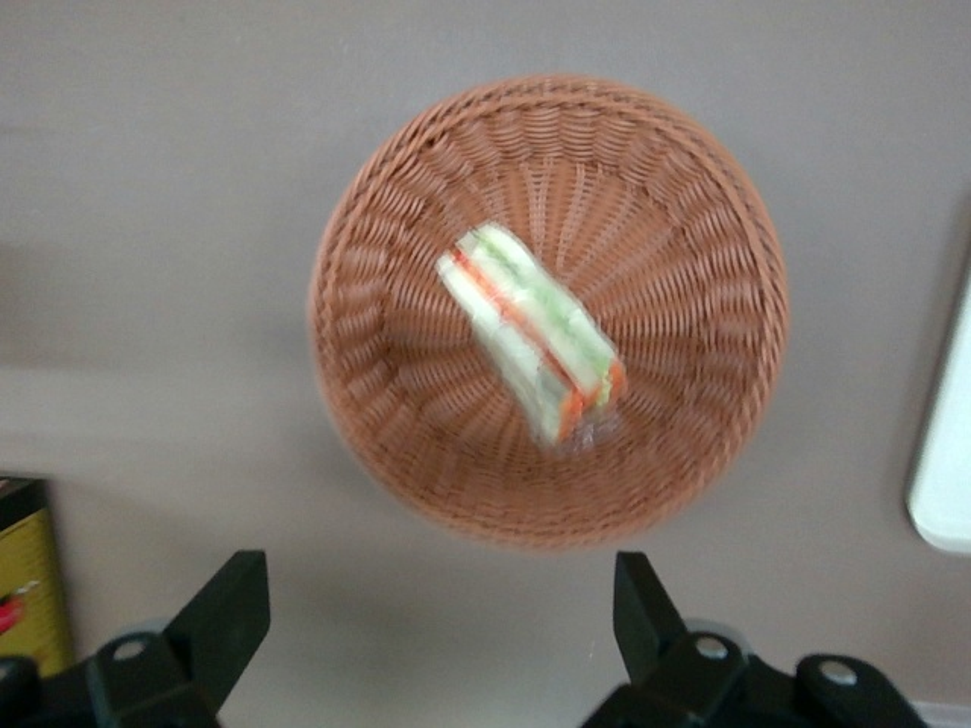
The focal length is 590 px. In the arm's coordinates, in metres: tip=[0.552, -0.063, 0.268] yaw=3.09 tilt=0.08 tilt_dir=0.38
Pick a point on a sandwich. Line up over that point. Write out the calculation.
Sandwich: at (534, 335)
Going straight down, the gripper lands at: (496, 375)
Gap right in the picture ≈ 0.025 m
Gap up in the picture ≈ 0.039 m
Picture right, in the arm's axes = (cos(yaw), sin(yaw)) = (cos(3.09), sin(3.09)) = (-0.999, 0.052)
Picture up, in the arm's axes = (-sin(yaw), cos(yaw)) = (-0.052, -0.999)
Move = gap right × picture right + gap up × picture up = 0.025 × (-0.999, 0.052) + 0.039 × (-0.052, -0.999) = (-0.027, -0.038) m
Goal = tip + move = (0.552, -0.063) + (-0.027, -0.038) = (0.525, -0.101) m
Length of the move = √((-0.027)² + (-0.038)²) = 0.047 m
Already lined up (within 0.02 m)? 0.047 ≥ 0.02, so no
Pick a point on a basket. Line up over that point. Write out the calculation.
Basket: at (381, 411)
Going straight down, the gripper lands at: (496, 375)
Gap right in the picture ≈ -0.079 m
Gap up in the picture ≈ -0.023 m
Picture right, in the arm's axes = (cos(yaw), sin(yaw)) = (cos(3.09), sin(3.09)) = (-0.999, 0.052)
Picture up, in the arm's axes = (-sin(yaw), cos(yaw)) = (-0.052, -0.999)
Move = gap right × picture right + gap up × picture up = -0.079 × (-0.999, 0.052) + (-0.023) × (-0.052, -0.999) = (0.080, 0.019) m
Goal = tip + move = (0.552, -0.063) + (0.080, 0.019) = (0.632, -0.044) m
Length of the move = √(0.080² + 0.019²) = 0.082 m
Already lined up (within 0.02 m)? 0.082 ≥ 0.02, so no
